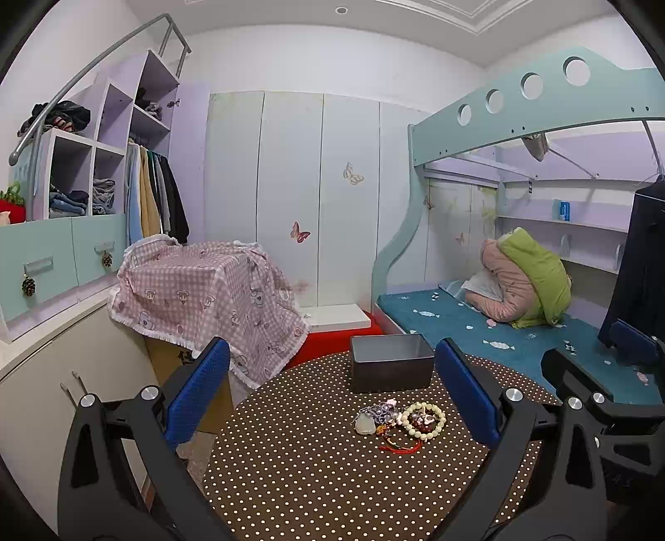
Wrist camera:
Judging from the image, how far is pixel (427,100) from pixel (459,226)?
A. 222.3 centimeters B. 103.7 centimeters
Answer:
B
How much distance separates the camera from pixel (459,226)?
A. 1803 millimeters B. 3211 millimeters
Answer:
A
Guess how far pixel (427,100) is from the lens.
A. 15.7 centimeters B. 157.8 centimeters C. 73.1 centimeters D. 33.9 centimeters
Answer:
B
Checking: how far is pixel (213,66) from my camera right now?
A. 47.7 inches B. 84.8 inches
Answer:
A
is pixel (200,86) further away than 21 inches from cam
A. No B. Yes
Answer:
B
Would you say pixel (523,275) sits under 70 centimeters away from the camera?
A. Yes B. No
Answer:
B
